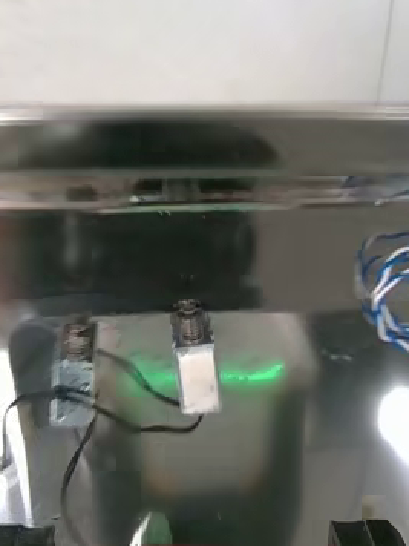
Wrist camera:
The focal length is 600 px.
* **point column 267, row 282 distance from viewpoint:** 16.1 cm
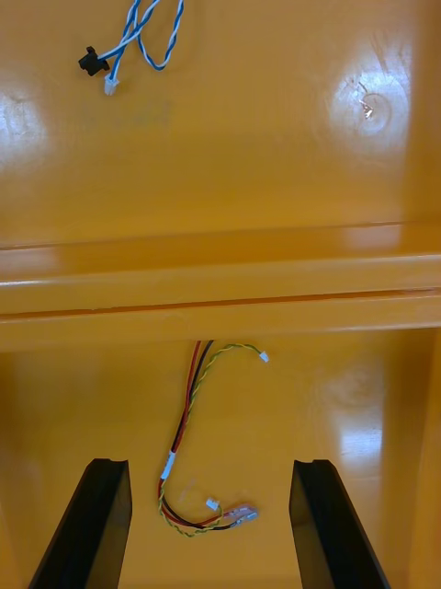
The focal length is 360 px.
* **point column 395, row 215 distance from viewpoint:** 20.4 cm
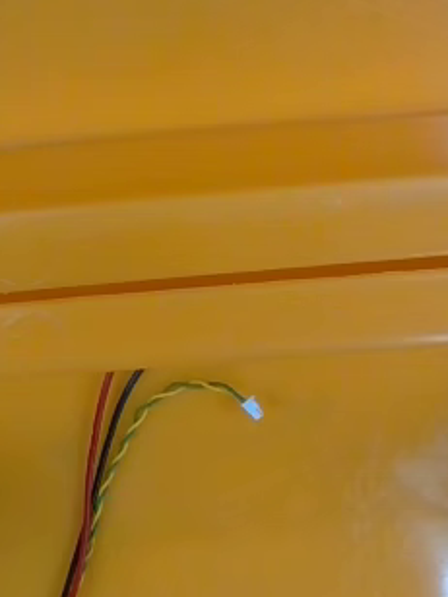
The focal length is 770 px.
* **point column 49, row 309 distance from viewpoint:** 14.2 cm
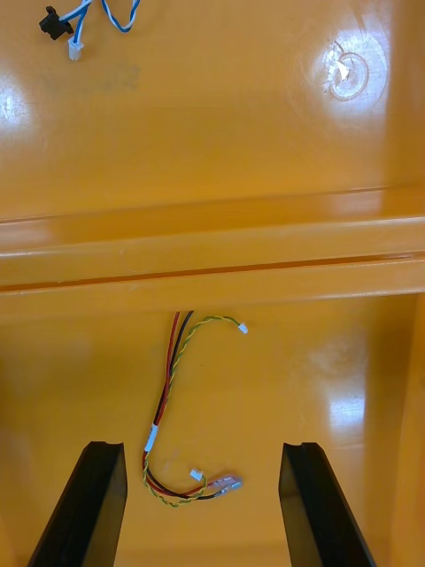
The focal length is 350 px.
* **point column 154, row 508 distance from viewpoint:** 26.8 cm
